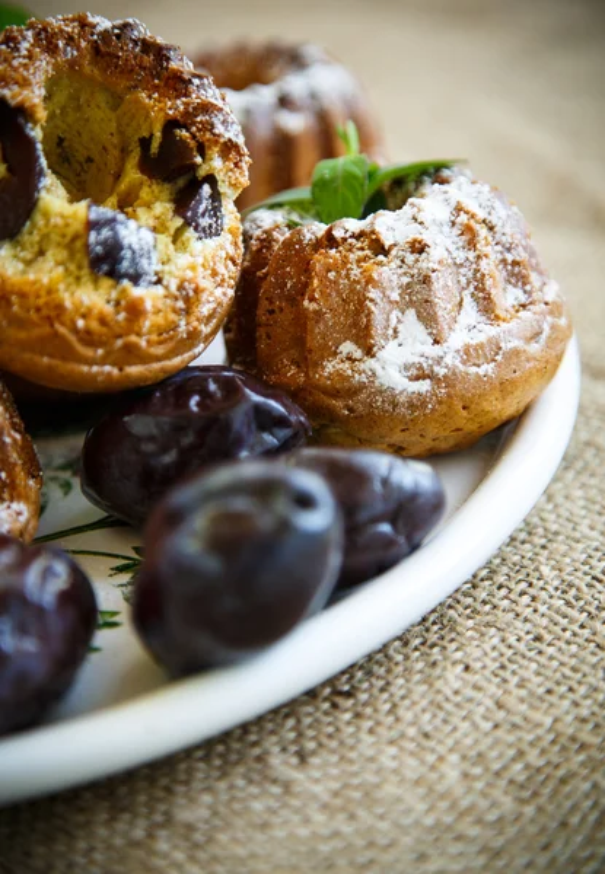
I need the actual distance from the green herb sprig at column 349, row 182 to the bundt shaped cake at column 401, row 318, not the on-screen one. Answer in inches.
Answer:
About 1.5 in apart.
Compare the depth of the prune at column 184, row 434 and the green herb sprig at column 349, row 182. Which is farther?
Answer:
The more distant is the green herb sprig.
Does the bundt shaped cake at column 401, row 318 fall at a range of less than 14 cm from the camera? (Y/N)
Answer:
N
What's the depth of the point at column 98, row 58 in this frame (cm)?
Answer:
28.0 cm, roughly.
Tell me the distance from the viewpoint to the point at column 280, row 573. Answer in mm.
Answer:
Looks like 222 mm.
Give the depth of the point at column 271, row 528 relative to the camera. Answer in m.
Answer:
0.220 m.
